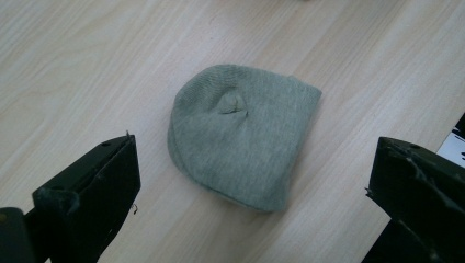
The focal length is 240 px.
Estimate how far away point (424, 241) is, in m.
0.07
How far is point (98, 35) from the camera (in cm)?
18.4
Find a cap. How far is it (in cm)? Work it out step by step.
Location: (241, 134)
Opposite edges: (172, 109), (300, 152)
Span in the image = √((300 − 172)² + (152 − 109)²) = 135 px
Actual span ≈ 8.1 cm
Depth = focal length × actual span ÷ span in the image = 240 × 8.1 ÷ 135 = 14.4 cm
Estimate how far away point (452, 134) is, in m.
0.16
